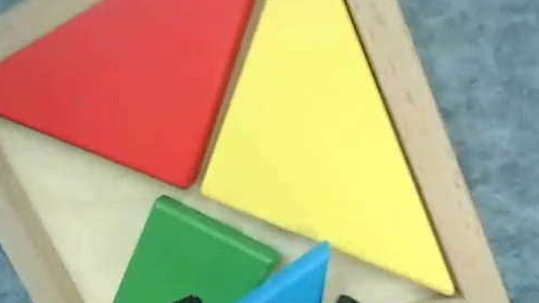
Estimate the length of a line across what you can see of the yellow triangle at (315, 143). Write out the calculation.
Physical size: about 4.8 cm
Opposite edges: (200, 188), (389, 115)
Size in the image = sqrt((389 - 200)^2 + (188 - 115)^2) = 203 px
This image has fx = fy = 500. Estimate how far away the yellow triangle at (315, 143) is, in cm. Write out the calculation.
Distance from the camera = focal length * physical size / size in the image = 500 * 4.8 / 203 = 11.8 cm
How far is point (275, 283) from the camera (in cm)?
11.5
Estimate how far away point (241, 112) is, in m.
0.12
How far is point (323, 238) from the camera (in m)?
0.12
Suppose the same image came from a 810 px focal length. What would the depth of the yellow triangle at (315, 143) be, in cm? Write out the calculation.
Distance from the camera = focal length * physical size / size in the image = 810 * 4.8 / 203 = 19.2 cm
